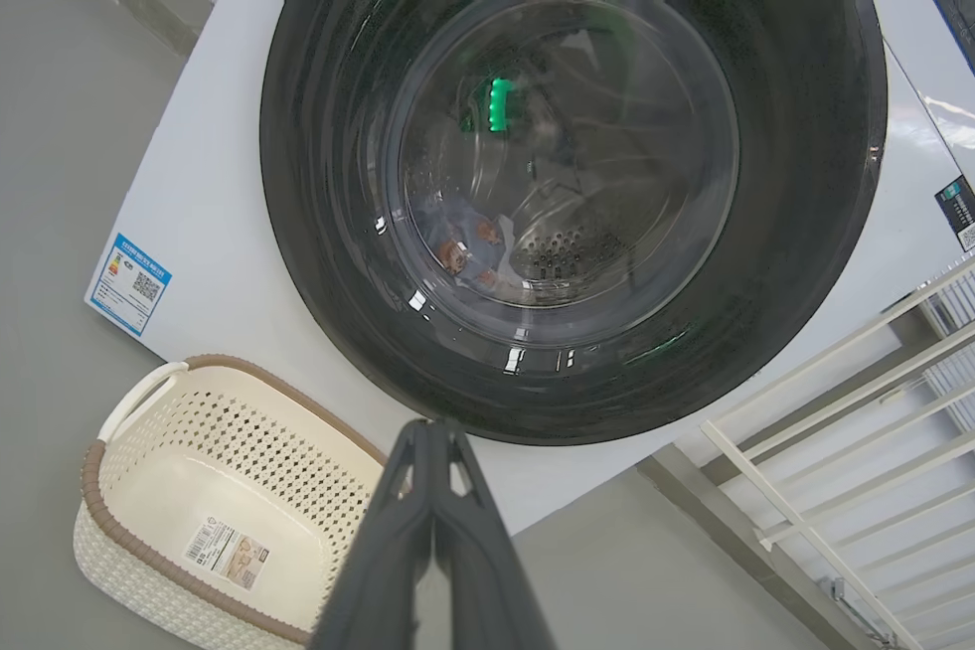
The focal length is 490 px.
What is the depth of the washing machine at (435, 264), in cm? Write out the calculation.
Actual size ≈ 80.7 cm
Opposite edges: (97, 264), (949, 264)
Apparent size = 949 - 97 = 852 px
Depth = focal length × actual size / apparent size = 490 × 80.7 / 852 = 46.4 cm
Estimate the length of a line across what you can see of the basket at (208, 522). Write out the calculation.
Actual size ≈ 23.7 cm
Opposite edges: (163, 627), (273, 375)
Apparent size = √((273 - 163)² + (627 - 375)²) = 275 px
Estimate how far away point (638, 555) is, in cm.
112.3
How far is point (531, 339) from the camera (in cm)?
49.2
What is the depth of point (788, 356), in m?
0.448
